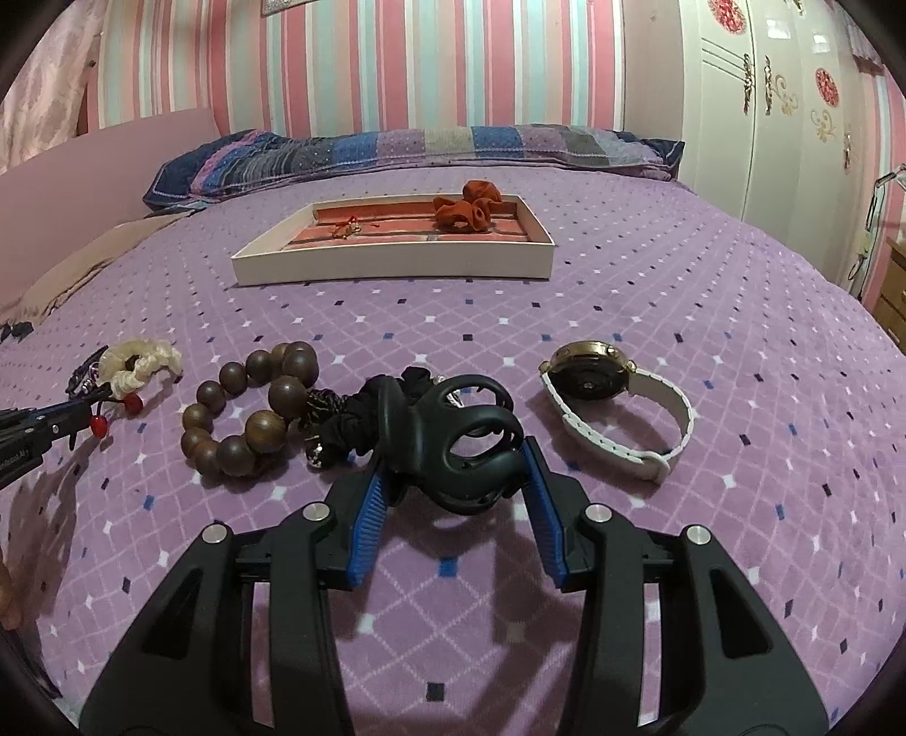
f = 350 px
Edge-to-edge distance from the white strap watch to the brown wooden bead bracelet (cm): 11.0
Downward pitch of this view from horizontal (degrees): 39
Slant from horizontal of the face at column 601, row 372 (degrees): 88
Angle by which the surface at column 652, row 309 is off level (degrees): 0
